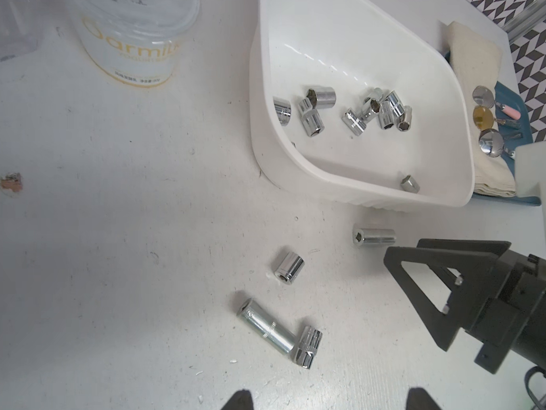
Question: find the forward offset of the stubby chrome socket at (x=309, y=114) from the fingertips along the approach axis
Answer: Along the gripper's pointing direction, the stubby chrome socket at (x=309, y=114) lies ahead of the fingertips by 229 millimeters.

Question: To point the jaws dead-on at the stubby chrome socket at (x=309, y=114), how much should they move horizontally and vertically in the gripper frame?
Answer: The in-plane displacement from the gripper axis to the stubby chrome socket at (x=309, y=114) amounts to 2 millimeters left and 73 millimeters up.

